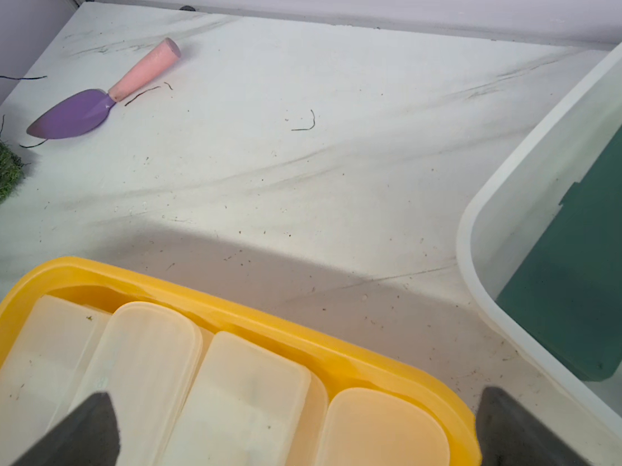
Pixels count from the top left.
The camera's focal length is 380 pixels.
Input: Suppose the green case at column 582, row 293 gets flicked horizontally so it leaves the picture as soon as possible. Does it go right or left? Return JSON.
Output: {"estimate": "right"}
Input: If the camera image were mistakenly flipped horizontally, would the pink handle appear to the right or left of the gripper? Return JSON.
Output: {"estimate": "right"}
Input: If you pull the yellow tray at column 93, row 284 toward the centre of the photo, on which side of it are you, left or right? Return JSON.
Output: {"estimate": "right"}
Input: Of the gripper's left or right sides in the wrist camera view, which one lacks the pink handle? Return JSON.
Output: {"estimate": "right"}
